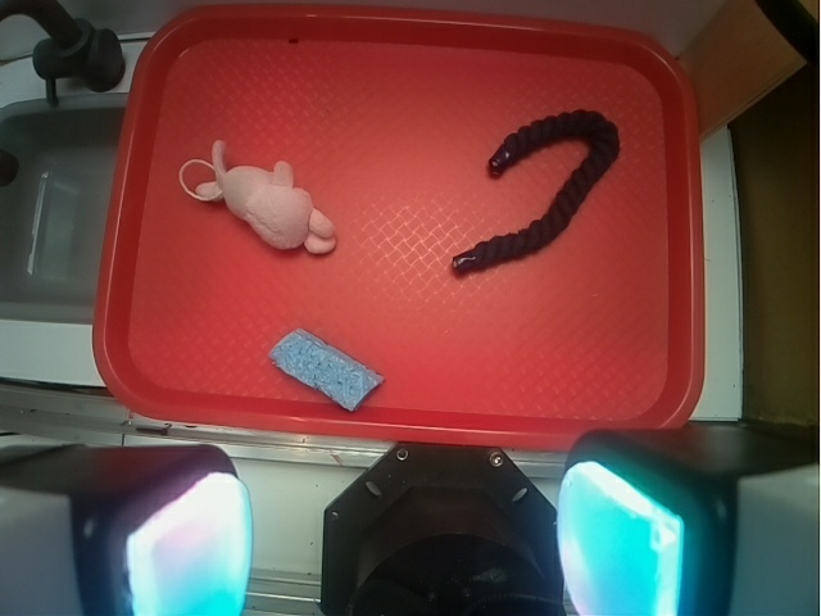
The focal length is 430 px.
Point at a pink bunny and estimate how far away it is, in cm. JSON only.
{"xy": [272, 207], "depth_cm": 26.7}
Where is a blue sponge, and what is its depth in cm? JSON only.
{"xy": [323, 367], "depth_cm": 27.6}
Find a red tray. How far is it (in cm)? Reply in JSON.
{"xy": [386, 31], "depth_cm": 31.1}
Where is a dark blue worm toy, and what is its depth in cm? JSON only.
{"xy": [575, 193], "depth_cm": 29.3}
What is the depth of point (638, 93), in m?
0.307
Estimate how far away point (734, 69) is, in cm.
25.9
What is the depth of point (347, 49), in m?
0.316
